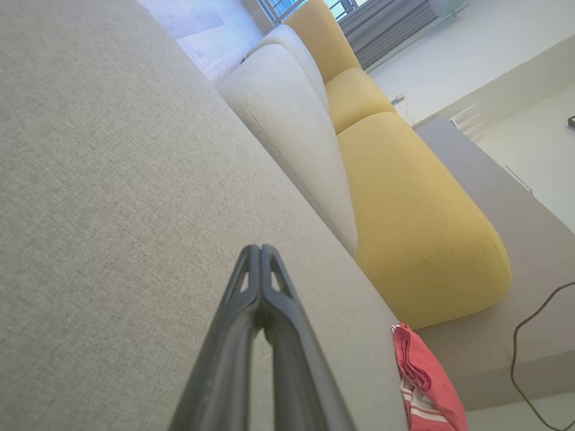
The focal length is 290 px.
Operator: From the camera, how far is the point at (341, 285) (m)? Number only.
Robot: 0.439
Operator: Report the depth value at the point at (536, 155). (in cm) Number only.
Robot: 156.9
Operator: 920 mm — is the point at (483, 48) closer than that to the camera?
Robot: No
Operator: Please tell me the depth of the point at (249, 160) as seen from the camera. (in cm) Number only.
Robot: 38.3
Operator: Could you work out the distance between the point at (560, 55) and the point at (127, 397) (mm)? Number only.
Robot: 2401
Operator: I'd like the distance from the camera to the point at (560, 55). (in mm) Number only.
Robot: 1681
